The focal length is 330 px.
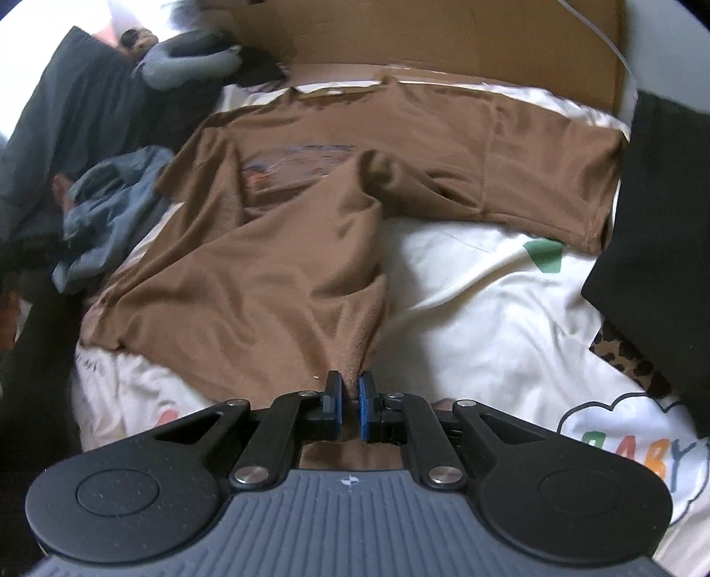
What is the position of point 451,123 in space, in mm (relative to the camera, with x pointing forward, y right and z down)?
(369, 125, -231)

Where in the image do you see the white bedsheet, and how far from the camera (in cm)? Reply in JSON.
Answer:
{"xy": [479, 319], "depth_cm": 27.0}

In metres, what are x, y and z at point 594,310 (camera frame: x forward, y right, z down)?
(0.234, 0.208, 0.006)

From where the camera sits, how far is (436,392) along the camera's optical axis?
0.841ft

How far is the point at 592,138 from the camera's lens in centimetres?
26.9

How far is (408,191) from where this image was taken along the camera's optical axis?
0.317 meters

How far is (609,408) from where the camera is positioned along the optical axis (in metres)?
0.197

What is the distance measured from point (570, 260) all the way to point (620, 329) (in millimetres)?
83

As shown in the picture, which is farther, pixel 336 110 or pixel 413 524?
pixel 336 110

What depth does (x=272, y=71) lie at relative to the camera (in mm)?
641

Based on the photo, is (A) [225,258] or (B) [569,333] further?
(A) [225,258]

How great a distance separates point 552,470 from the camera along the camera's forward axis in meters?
0.053

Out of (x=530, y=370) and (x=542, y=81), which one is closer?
(x=530, y=370)

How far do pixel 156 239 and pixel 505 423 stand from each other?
56.9cm

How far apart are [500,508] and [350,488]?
0.091 feet

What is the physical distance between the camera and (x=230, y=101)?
1.910 ft

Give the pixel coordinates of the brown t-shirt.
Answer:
(283, 274)

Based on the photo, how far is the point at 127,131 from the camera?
612 mm

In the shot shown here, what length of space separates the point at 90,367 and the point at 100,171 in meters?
0.430
